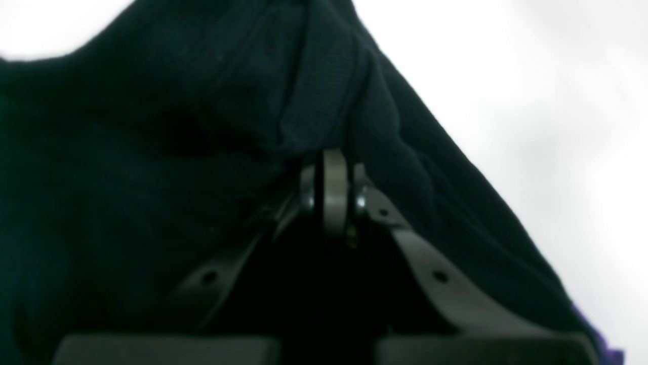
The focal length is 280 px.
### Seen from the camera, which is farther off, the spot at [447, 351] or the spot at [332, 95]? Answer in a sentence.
The spot at [332, 95] is more distant.

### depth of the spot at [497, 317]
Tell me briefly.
Around 5.2cm.

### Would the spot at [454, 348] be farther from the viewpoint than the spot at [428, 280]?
No.

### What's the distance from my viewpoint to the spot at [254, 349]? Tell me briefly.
About 4.1cm from the camera.

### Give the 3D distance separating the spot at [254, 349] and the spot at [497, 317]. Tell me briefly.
roughly 4.4cm

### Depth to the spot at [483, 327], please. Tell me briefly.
Estimated at 4.9cm.

